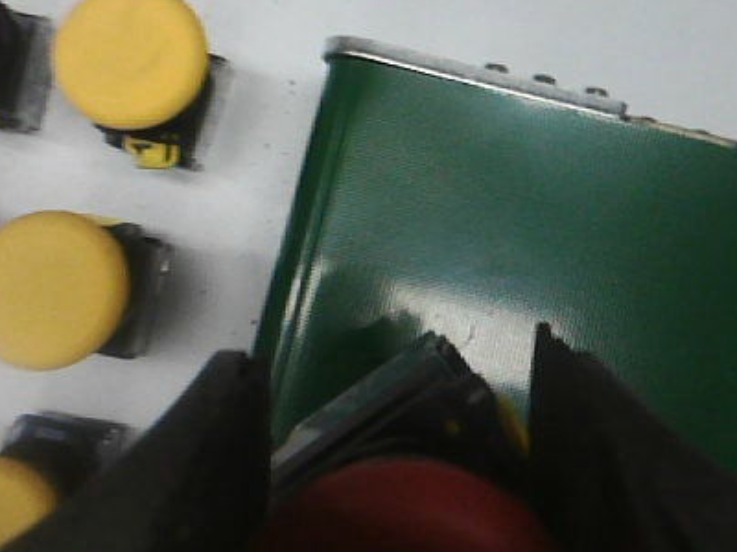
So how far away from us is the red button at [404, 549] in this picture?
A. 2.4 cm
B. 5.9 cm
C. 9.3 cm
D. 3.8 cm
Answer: C
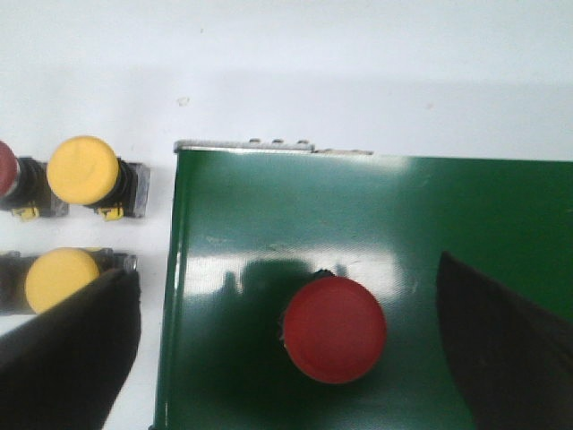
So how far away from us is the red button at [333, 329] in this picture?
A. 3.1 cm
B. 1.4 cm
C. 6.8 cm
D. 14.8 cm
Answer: D
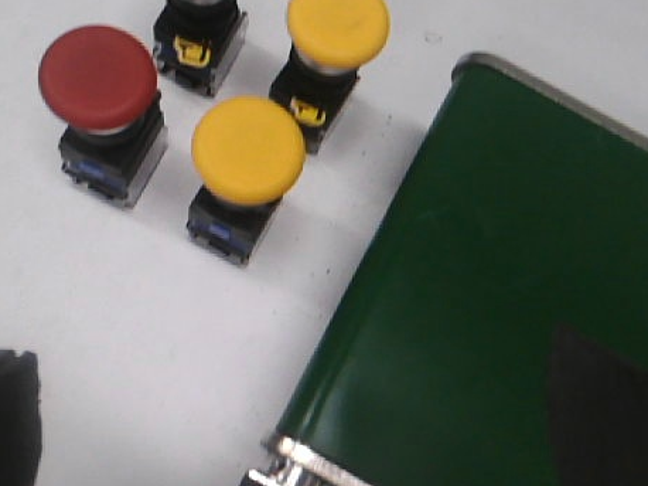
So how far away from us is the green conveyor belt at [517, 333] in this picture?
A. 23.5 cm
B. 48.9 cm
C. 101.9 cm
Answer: A
